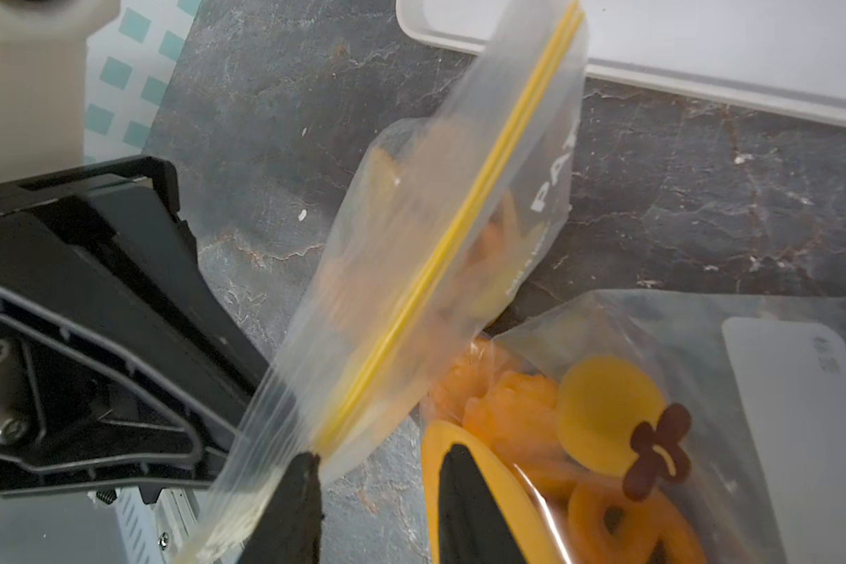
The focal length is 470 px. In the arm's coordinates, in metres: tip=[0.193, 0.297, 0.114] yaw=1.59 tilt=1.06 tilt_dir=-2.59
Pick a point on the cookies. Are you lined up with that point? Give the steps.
Cookies: pixel (631, 547)
Where the gripper would land if it went straight down: (531, 470)
Error right in the image ≈ 0.025 m
Error up in the image ≈ -0.015 m
Image right, in the arm's axes = (cos(yaw), sin(yaw)) = (cos(1.59), sin(1.59)) = (-0.019, 1.000)
Image up, in the arm's axes = (-sin(yaw), cos(yaw)) = (-1.000, -0.019)
Move = error right · image right + error up · image up = 0.025 · (-0.019, 1.000) + (-0.015) · (-1.000, -0.019) = (0.015, 0.025) m
Goal = tip + move = (0.193, 0.297) + (0.015, 0.025) = (0.208, 0.322) m
Distance to move = √(0.015² + 0.025²) = 0.029 m
Lined up (within 0.02 m)? 0.029 ≥ 0.02, so no
